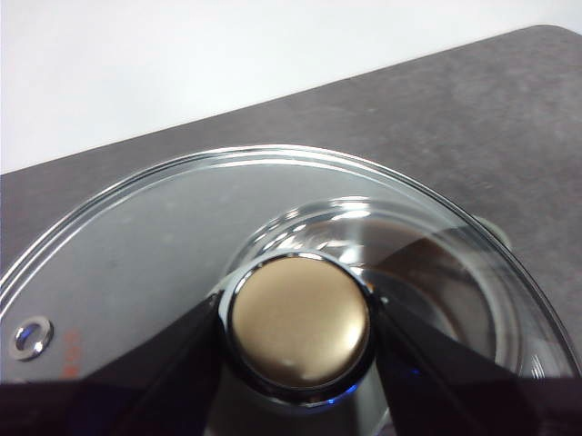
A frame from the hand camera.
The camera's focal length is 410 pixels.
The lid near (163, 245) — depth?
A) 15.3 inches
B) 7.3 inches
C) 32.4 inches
B) 7.3 inches

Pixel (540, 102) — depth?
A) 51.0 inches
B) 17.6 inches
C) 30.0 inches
C) 30.0 inches

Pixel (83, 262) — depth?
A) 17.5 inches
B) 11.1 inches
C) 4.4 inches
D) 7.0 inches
D) 7.0 inches

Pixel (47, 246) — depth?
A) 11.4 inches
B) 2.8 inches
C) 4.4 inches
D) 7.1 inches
D) 7.1 inches

